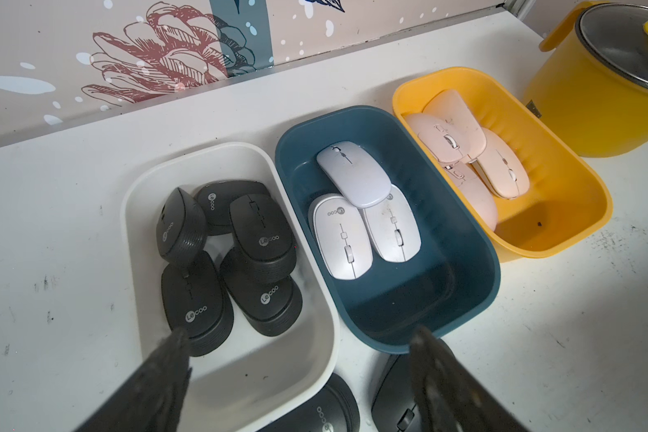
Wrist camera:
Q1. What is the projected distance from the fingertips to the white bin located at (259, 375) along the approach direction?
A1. Around 97 mm forward.

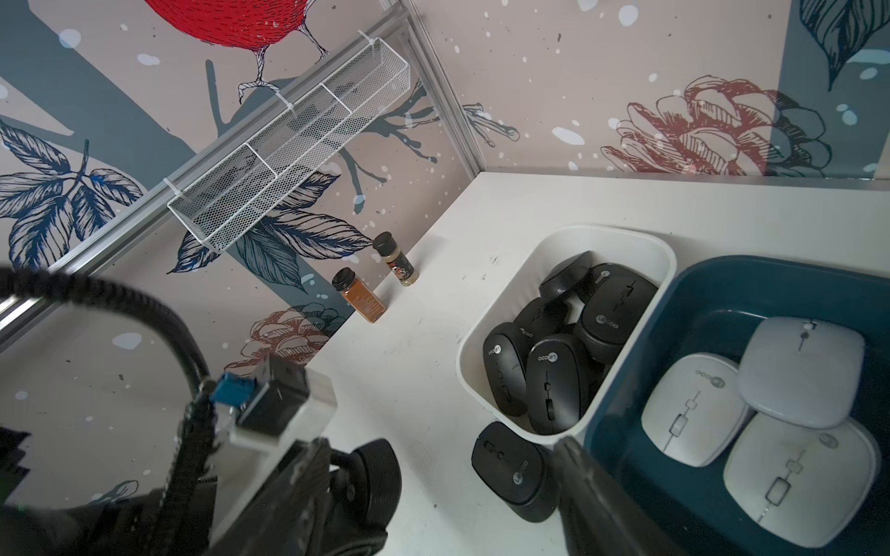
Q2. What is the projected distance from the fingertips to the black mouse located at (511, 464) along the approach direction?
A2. Around 132 mm forward.

